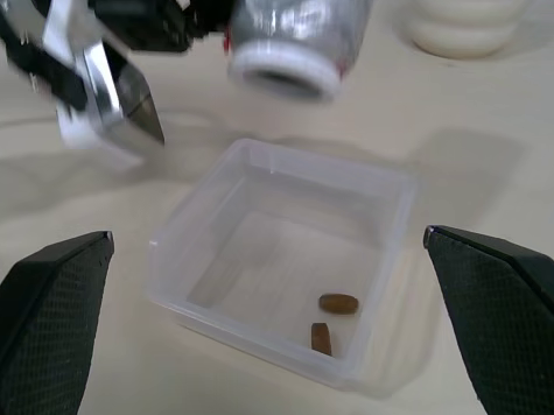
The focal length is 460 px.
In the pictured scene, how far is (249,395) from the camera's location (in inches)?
8.01

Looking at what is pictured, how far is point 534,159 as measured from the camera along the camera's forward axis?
34.5cm

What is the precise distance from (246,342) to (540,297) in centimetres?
16.4

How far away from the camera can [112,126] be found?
0.17 meters

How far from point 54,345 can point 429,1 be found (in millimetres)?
495

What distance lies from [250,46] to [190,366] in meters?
0.15

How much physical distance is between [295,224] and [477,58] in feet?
1.03

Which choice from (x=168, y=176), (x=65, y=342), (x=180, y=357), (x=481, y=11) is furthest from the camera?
(x=481, y=11)

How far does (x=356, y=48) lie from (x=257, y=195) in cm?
16.0

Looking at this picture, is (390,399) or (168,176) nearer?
(390,399)

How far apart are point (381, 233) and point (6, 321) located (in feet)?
0.80

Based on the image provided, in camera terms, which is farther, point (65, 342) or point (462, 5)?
point (462, 5)

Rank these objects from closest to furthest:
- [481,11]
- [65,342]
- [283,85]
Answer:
[65,342] → [283,85] → [481,11]

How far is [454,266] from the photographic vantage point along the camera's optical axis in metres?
0.10

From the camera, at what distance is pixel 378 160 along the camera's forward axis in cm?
33.7

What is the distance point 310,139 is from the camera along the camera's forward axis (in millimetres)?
355

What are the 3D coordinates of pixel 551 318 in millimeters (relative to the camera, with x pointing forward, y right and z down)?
(69, 39, 16)

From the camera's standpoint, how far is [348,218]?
292mm

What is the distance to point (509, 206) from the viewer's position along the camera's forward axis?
304mm

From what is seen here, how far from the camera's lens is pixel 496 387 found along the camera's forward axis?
81mm

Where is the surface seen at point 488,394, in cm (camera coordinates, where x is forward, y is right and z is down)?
(8.3, 3.6, 3.2)

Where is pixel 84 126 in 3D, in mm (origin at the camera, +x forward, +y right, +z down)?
(173, -75, -32)

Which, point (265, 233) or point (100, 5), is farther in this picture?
point (265, 233)
